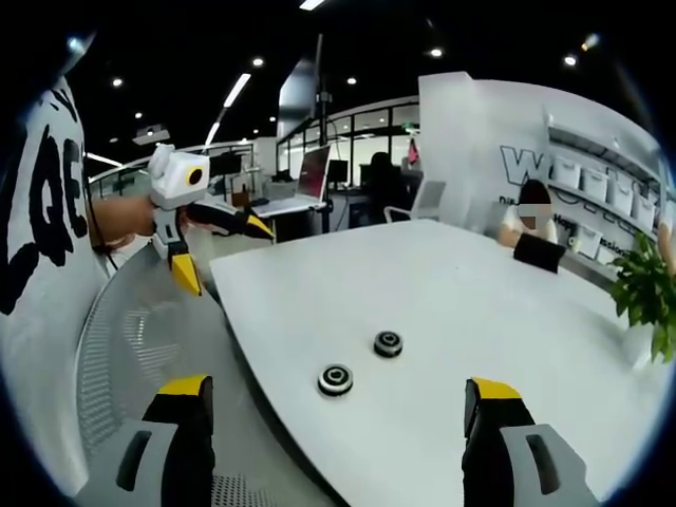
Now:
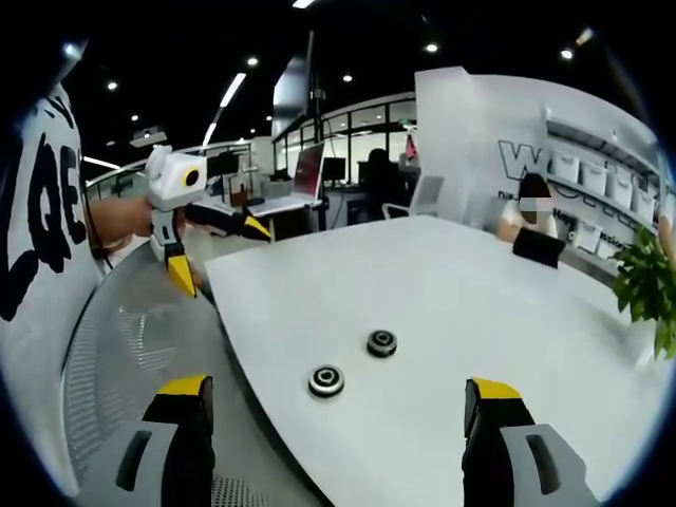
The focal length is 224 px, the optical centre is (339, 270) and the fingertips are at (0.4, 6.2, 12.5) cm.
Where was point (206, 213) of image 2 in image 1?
[208, 213]
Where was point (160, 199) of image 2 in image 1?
[163, 197]
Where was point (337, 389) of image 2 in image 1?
[346, 388]
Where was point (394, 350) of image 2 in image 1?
[400, 350]
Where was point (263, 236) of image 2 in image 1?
[266, 235]
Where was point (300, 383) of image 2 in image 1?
[310, 382]
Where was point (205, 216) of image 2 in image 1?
[207, 215]
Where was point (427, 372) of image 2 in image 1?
[430, 372]
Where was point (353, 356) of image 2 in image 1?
[360, 356]
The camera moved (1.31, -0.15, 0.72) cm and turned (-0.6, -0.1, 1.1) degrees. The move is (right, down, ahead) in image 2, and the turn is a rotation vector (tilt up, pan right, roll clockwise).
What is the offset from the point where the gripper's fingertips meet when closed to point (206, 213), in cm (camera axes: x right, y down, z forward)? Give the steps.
Same point in image 1: (208, 213)
Lens distortion: too large to triangulate
Depth by eye ≈ 26.0 cm
Right of the camera ≈ -18.2 cm
Down from the camera ≈ -7.7 cm
From the fingertips = (right, down, depth) - fingertips = (-18.2, -7.7, 26.0) - (0.4, 6.2, 12.5) = (-18.6, -13.9, 13.5) cm
Would closing now pinch that exact spot? no
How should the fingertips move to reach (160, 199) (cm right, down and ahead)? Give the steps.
Same point in image 1: (163, 197)
Lens distortion: too large to triangulate
Depth by eye ≈ 19.0 cm
Right of the camera ≈ -21.1 cm
Down from the camera ≈ -8.4 cm
From the fingertips = (right, down, depth) - fingertips = (-21.1, -8.4, 19.0) - (0.4, 6.2, 12.5) = (-21.5, -14.6, 6.5) cm
Would closing now pinch that exact spot? no
